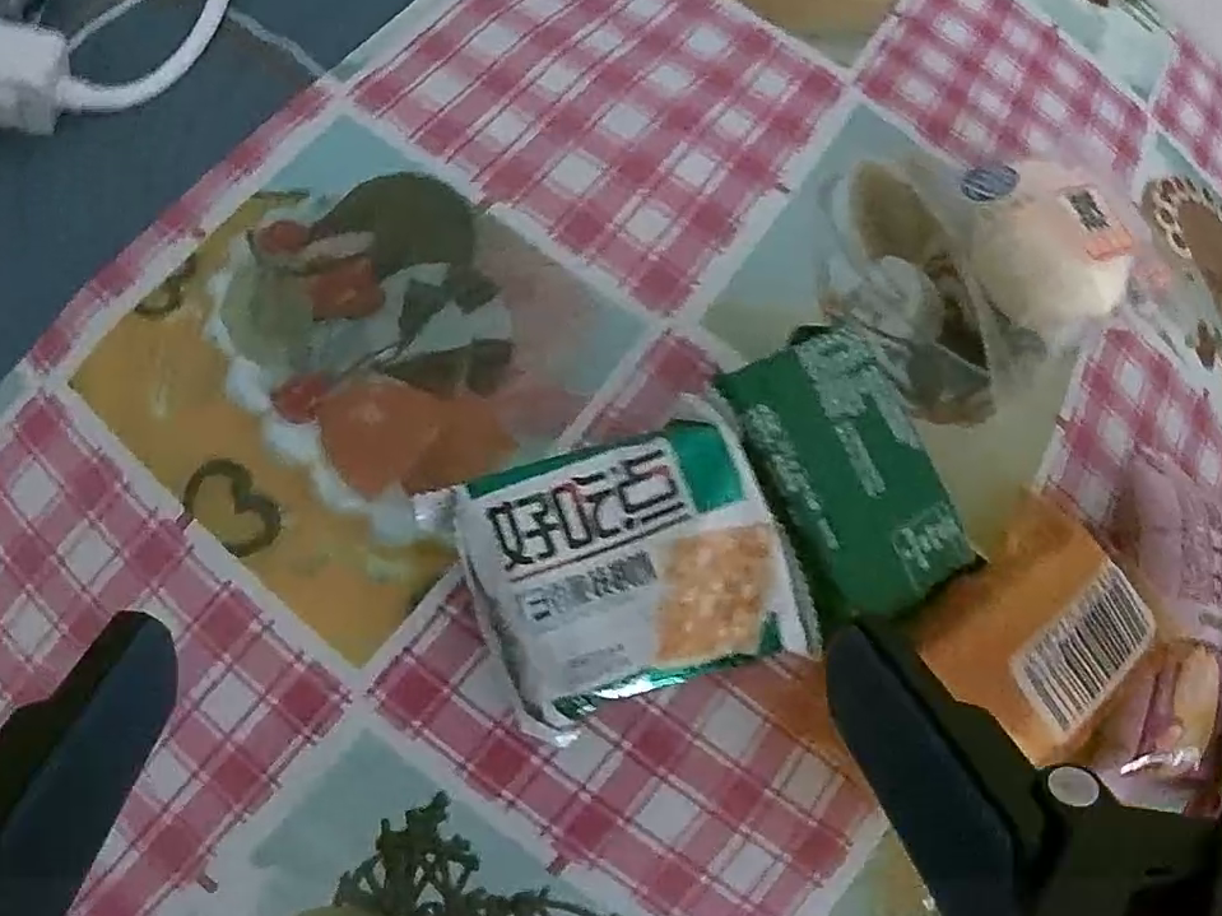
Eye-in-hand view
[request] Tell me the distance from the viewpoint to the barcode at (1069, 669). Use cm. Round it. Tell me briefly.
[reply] Relative to the camera, the barcode at (1069, 669) sits at a depth of 13 cm.
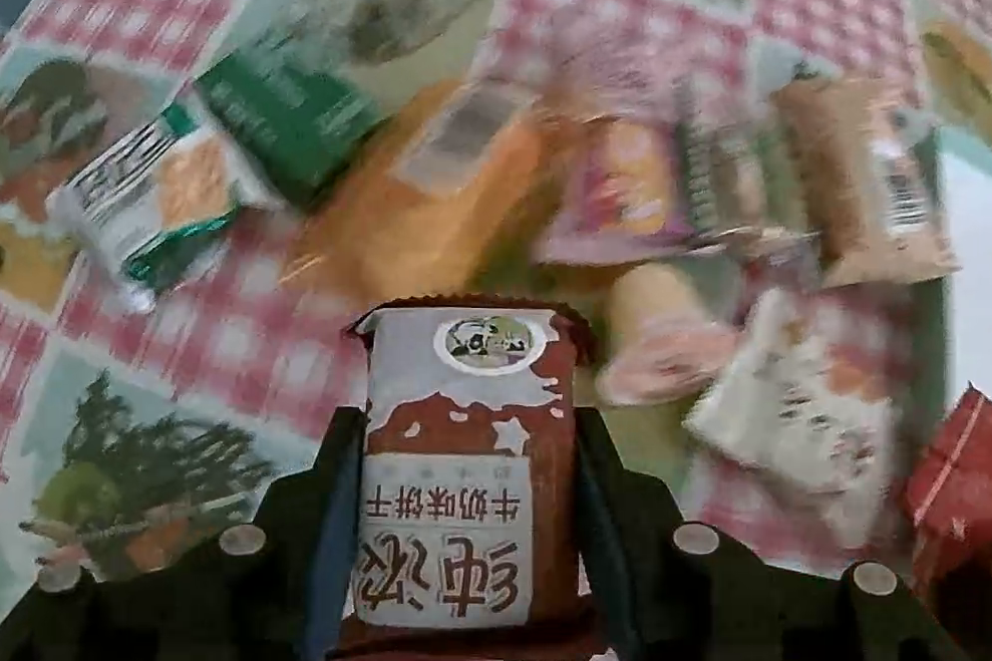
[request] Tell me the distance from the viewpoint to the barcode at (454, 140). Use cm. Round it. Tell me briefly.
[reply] Relative to the camera, the barcode at (454, 140) sits at a depth of 19 cm.
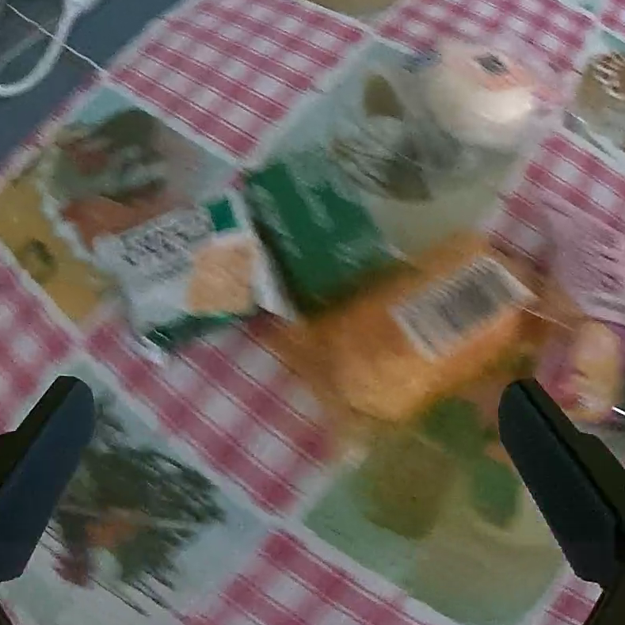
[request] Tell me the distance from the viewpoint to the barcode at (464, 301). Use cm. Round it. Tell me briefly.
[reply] Relative to the camera, the barcode at (464, 301) sits at a depth of 16 cm.
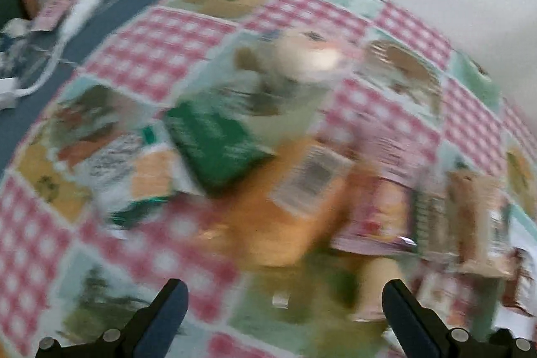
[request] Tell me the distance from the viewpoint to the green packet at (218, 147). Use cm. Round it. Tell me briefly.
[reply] Relative to the camera, the green packet at (218, 147) sits at a depth of 15 cm.
